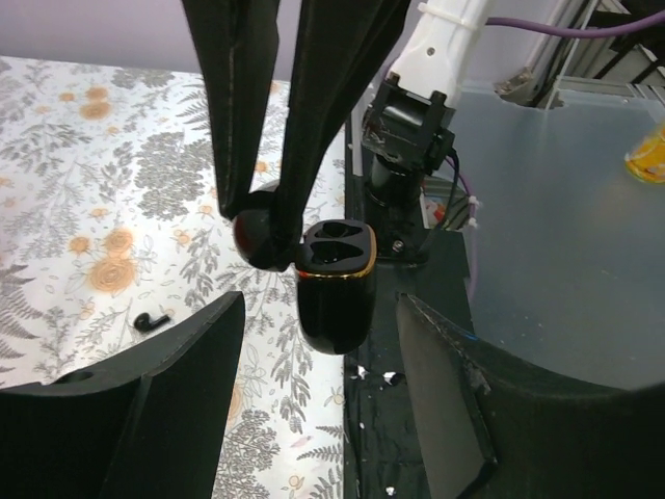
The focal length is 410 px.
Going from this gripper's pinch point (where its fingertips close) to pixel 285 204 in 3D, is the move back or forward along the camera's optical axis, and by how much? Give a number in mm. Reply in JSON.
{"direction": "back", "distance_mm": 38}

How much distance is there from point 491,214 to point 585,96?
1.203 feet

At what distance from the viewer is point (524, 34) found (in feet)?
2.019

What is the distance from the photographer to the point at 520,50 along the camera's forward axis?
2.080 ft

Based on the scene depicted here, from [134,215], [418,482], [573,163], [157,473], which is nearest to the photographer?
[157,473]

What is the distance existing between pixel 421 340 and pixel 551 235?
1.498ft

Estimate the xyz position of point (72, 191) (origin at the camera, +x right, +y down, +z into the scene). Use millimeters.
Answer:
(-292, -71, 467)

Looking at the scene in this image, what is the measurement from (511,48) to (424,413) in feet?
2.267

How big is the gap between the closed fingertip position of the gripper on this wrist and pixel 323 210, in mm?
340

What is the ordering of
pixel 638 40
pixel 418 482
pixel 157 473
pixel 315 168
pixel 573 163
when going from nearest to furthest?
pixel 157 473 < pixel 315 168 < pixel 418 482 < pixel 573 163 < pixel 638 40

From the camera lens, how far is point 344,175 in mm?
521

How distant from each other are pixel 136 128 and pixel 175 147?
2.64 inches

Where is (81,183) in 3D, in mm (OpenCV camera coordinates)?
(-286, -82, 476)

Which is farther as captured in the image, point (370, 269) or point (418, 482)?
point (418, 482)

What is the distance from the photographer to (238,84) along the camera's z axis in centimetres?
9.5

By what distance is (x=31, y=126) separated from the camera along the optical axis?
1.730 ft

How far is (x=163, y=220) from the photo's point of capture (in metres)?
0.453

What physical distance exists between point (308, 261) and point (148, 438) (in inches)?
2.26

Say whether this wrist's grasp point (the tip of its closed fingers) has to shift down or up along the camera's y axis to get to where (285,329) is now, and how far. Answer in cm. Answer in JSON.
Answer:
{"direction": "down", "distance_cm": 5.4}

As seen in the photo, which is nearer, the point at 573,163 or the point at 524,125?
the point at 573,163

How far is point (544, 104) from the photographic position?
25.56 inches

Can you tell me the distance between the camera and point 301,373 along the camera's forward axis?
36.5cm

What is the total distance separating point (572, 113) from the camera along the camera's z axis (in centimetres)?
65.0

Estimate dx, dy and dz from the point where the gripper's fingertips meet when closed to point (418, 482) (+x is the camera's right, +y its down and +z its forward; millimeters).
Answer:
(76, 165, 173)

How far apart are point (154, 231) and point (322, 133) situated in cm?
38.9

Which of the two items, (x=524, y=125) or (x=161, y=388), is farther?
(x=524, y=125)

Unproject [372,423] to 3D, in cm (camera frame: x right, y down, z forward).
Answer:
(4.1, 14.6, 34.7)
